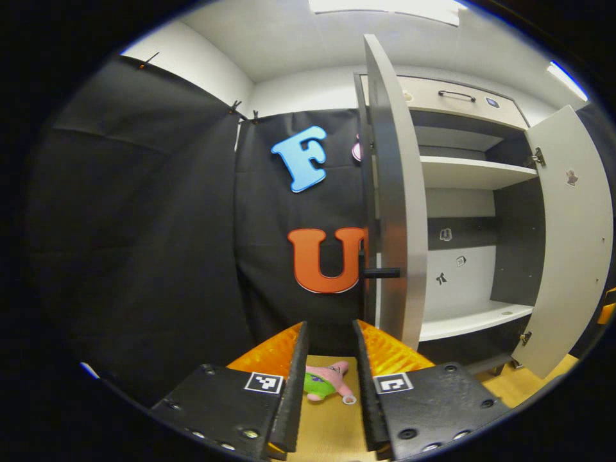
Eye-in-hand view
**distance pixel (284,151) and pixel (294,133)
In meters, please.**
That's roughly 0.117 metres.

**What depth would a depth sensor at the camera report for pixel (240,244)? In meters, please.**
Depth: 0.839 metres.

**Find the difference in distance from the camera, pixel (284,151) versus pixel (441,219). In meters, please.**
Around 0.301 metres, I think.

